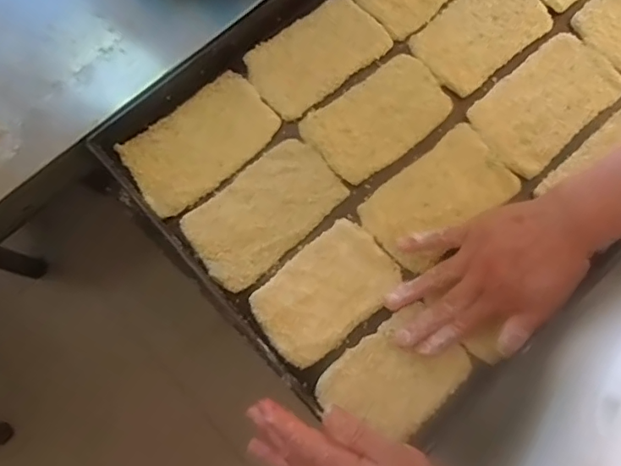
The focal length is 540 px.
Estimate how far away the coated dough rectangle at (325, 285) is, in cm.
49.6
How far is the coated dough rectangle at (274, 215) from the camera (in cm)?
51.0
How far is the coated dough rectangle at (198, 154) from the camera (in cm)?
52.5
